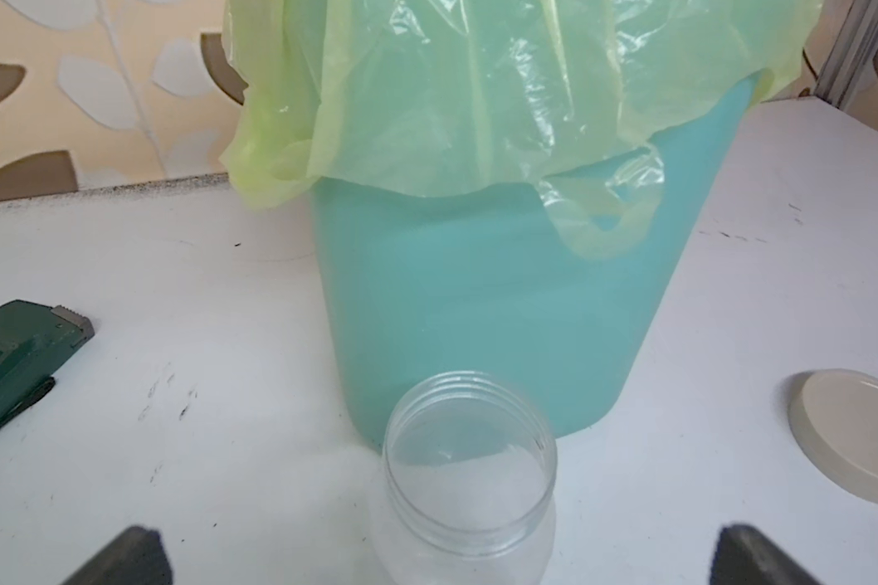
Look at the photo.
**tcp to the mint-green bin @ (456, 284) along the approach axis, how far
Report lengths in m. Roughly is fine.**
Around 0.13 m.

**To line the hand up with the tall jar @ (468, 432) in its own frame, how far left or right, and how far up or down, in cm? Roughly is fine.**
1 cm to the right, then 7 cm down.

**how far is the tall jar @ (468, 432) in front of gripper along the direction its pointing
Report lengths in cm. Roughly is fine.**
Around 9 cm.

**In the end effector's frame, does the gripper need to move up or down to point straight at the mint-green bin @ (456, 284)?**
Down.

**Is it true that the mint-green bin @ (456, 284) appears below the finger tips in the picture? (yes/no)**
No.

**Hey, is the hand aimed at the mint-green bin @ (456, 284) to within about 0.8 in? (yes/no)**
No.

